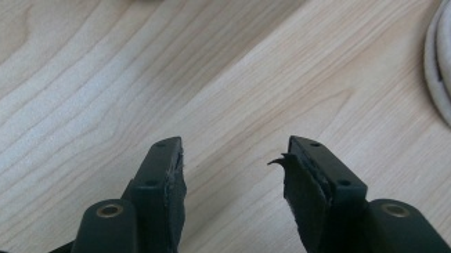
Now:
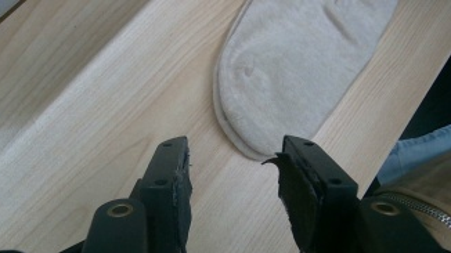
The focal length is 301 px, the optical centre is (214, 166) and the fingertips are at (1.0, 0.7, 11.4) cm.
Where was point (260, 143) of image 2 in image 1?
out of view
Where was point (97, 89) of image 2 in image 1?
[297, 40]
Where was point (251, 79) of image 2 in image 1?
out of view
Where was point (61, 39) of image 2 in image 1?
out of view
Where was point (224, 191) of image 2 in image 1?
[421, 160]
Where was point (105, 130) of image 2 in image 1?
[308, 77]
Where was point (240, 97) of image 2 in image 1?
out of view
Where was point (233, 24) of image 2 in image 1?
out of view
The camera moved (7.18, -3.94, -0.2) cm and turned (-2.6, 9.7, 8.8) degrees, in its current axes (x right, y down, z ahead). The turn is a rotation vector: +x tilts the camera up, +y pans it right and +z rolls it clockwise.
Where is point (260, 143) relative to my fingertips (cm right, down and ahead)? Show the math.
Same point in image 1: out of view, so can't triangulate
Depth ≈ 17.9 cm
Right of the camera = (x - centre x) · depth / focal length = (260 - 214) · 17.9 / 301 = 2.7 cm
Down from the camera = (y - centre y) · depth / focal length = (143 - 166) · 17.9 / 301 = -1.4 cm
From the fingertips = (right, down, depth) - fingertips = (2.7, -1.4, 17.9) - (1.0, 0.7, 11.4) = (1.7, -2.1, 6.5) cm
Is that point where the fingertips would close? no
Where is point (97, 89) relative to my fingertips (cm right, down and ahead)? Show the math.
Same point in image 1: (297, 40)
Lens distortion: small
Corrected for the turn = (297, 40) rotated by (2.6, -9.7, -8.8) degrees = (225, 20)
Shift in x = 225 - 97 = 128 px
Pixels from centre = 225 - 214 = 11 px
Depth = (focal length · move right - pixels from centre · move ahead) / shift = (301 · 7.18 - 11 · (-0.2)) / 128 = (2161.18 - (-2.2)) / 128 = 2163.38 / 128 = 16.9 cm
Right of the camera = (x - centre x) · depth / focal length = (97 - 214) · 16.9 / 301 = -6.6 cm
Down from the camera = (y - centre y) · depth / focal length = (89 - 166) · 16.9 / 301 = -4.3 cm
From the fingertips = (right, down, depth) - fingertips = (-6.6, -4.3, 16.9) - (1.0, 0.7, 11.4) = (-7.6, -5.0, 5.5) cm
Is that point where the fingertips would close? no
